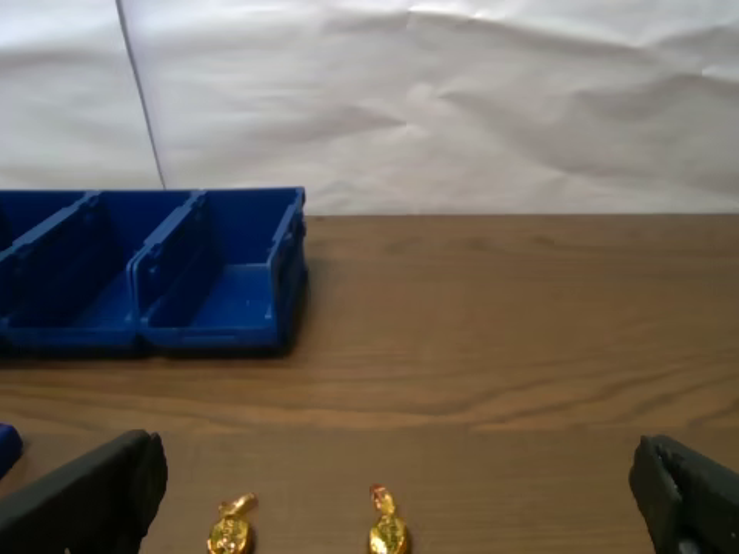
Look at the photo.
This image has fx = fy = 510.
Report the depth difference of the spot at (94, 50) with respect to the spot at (656, 347).
A) 0.16 m
B) 0.09 m
A
Find the distance between the spot at (690, 203) and the camera.
A) 0.94 m
B) 0.59 m
B
How distant is the spot at (690, 203) from the spot at (653, 137)?
A) 0.17 m
B) 0.11 m
B
How far is the spot at (94, 50) from the spot at (145, 66)?
A) 0.02 m
B) 0.03 m
C) 0.01 m
D) 0.05 m
D
